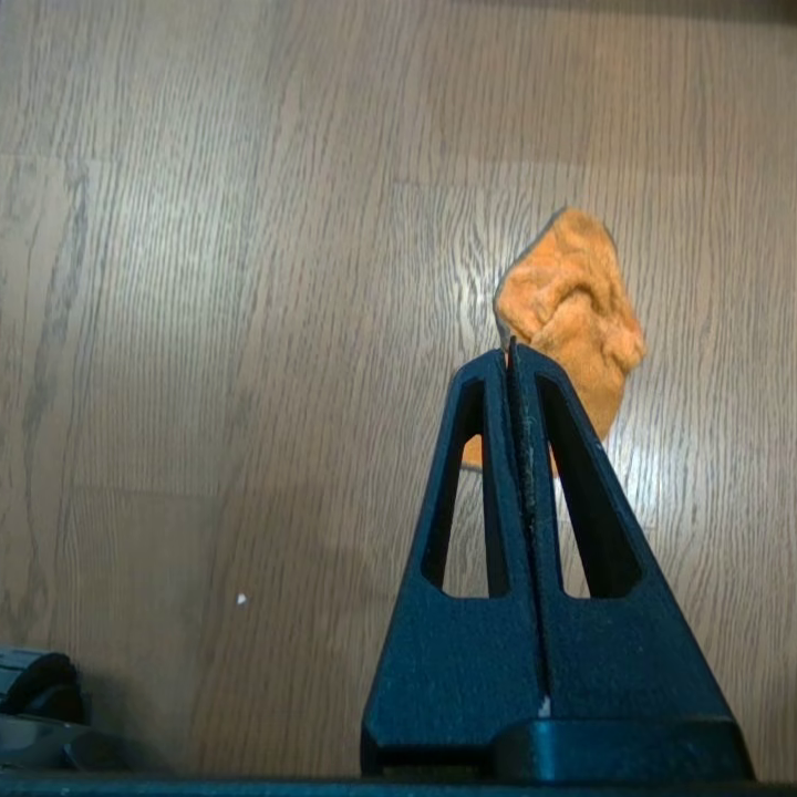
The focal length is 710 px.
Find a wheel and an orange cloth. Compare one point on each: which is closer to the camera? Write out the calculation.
Wheel: pixel (8, 679), depth ≈ 49.2 cm
Orange cloth: pixel (563, 306), depth ≈ 59.9 cm
Compare the depths: 49.2 < 59.9
Closer to the camera: wheel
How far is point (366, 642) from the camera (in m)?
0.591
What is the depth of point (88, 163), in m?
0.648
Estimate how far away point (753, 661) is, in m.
0.587
